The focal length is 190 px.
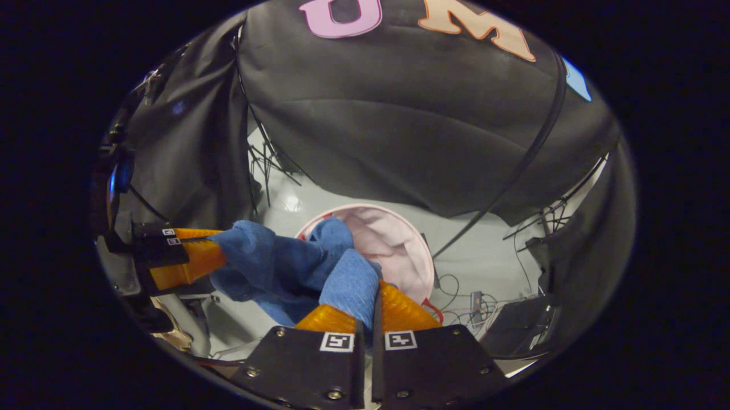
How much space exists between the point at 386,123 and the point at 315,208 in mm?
629

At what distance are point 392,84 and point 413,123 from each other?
170 mm

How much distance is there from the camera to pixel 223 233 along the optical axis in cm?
10.7

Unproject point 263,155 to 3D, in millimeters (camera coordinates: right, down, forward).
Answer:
(-556, -331, 823)

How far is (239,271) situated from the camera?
0.105m

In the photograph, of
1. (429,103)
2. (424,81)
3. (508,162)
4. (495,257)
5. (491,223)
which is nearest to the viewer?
(424,81)

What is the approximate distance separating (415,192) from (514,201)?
0.584 metres

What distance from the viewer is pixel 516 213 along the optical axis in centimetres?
82.1

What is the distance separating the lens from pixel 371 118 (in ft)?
1.810

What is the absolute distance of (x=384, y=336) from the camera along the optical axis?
0.066 meters

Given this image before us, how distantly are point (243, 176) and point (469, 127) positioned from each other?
97.1cm

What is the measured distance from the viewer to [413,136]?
0.573 m

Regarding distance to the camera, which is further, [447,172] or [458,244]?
[458,244]

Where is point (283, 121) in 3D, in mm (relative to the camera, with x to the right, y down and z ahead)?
(-356, -434, 634)

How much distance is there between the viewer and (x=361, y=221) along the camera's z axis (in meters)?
0.611

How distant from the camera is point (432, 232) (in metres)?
0.938

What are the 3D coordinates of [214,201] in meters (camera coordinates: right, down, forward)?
(-0.672, -0.040, 0.590)

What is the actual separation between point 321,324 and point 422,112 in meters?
0.620

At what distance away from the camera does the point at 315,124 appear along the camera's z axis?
2.058ft

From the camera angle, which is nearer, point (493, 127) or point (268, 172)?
point (493, 127)

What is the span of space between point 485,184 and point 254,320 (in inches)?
53.14

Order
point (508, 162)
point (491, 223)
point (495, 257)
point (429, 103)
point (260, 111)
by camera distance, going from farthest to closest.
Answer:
point (491, 223)
point (495, 257)
point (260, 111)
point (508, 162)
point (429, 103)

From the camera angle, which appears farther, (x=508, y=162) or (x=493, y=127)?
(x=508, y=162)
